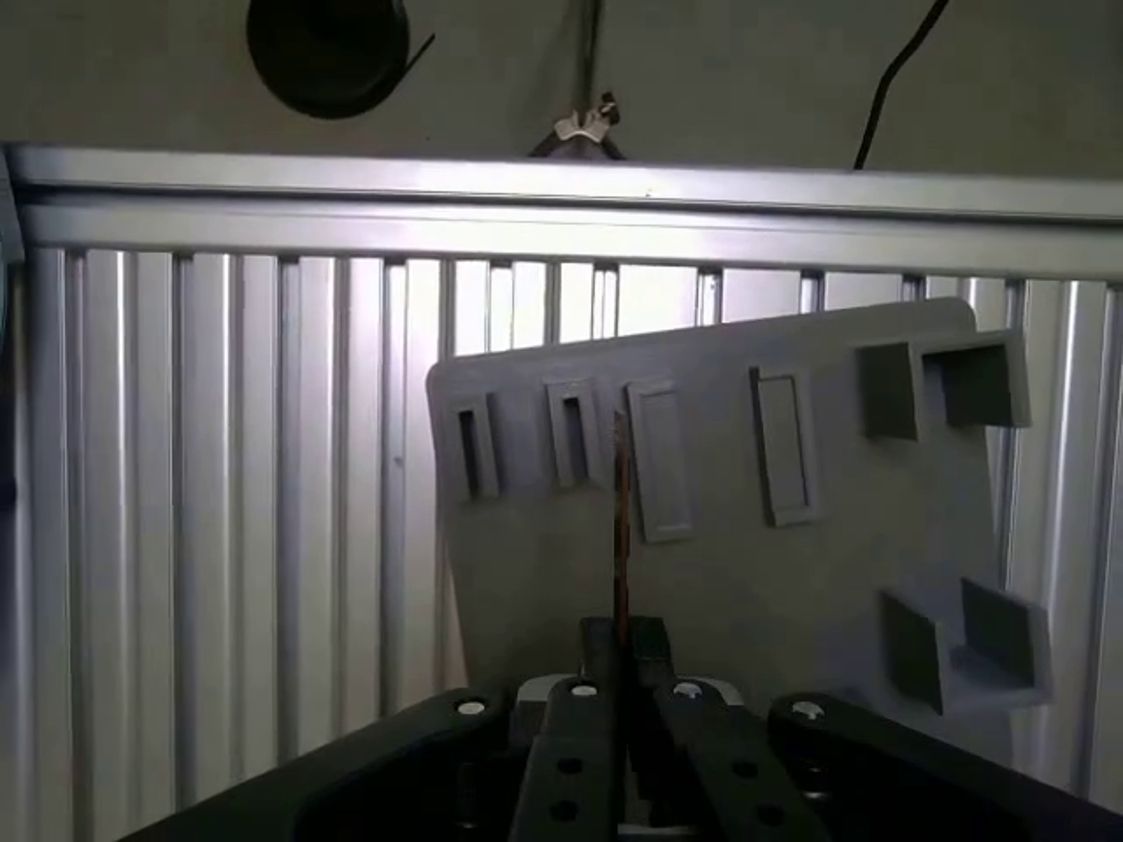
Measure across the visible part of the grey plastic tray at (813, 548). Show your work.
Real size: about 20.5 cm
Edges: (453, 574), (991, 528)
Size in pixels = sqrt((991 - 453)^2 + (574 - 528)^2) = 540 px
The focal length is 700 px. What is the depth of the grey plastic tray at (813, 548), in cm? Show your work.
Depth = focal length * real size / size in pixels = 700 * 20.5 / 540 = 26.6 cm
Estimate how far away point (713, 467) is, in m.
0.257
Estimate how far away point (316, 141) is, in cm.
102.6
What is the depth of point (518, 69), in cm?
101.6
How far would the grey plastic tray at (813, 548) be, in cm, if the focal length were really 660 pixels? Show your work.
Depth = focal length * real size / size in pixels = 660 * 20.5 / 540 = 25.1 cm
